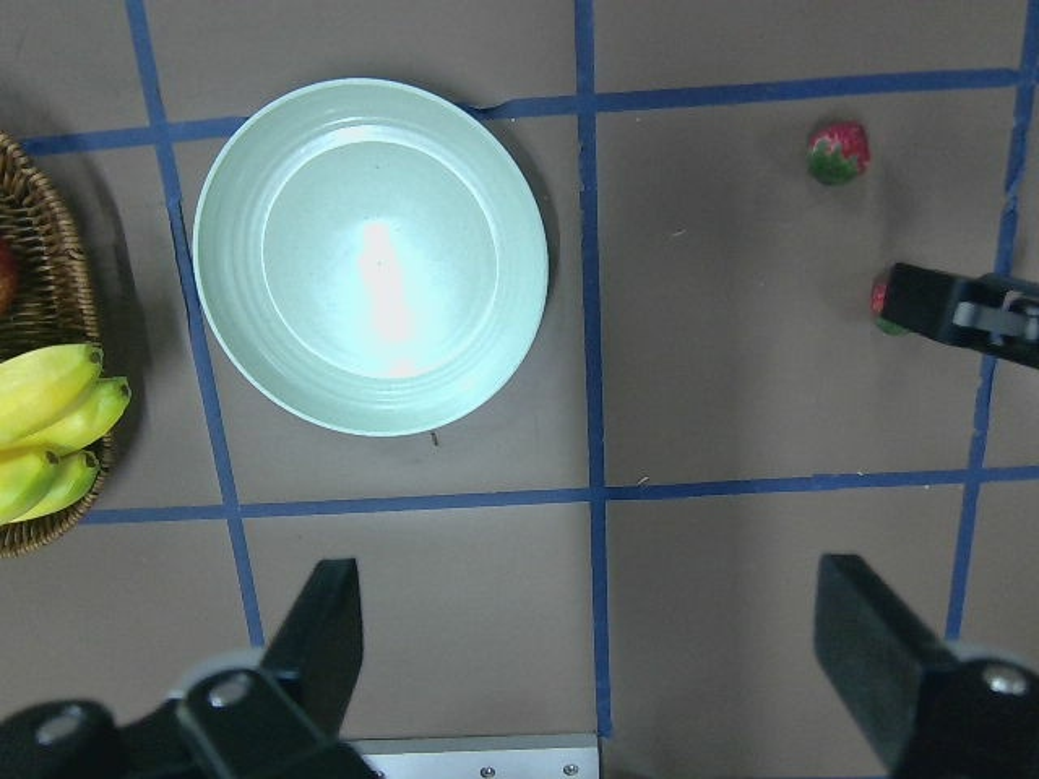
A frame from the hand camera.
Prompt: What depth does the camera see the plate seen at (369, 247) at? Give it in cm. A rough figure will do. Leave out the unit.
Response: 44

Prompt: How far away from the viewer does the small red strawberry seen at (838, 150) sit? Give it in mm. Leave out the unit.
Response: 394

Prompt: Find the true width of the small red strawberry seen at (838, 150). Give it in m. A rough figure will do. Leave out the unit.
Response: 0.03

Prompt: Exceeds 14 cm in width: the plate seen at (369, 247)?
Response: Yes

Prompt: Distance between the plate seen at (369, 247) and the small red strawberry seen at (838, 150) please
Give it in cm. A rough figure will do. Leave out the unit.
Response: 26

